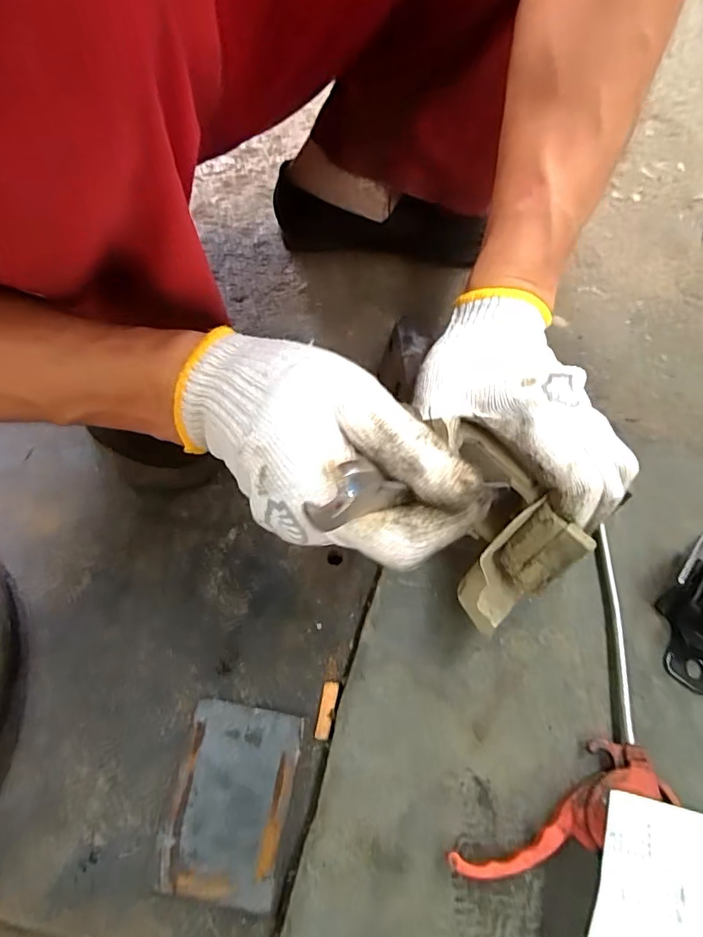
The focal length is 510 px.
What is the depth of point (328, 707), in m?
0.328
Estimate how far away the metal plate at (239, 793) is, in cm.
30.4
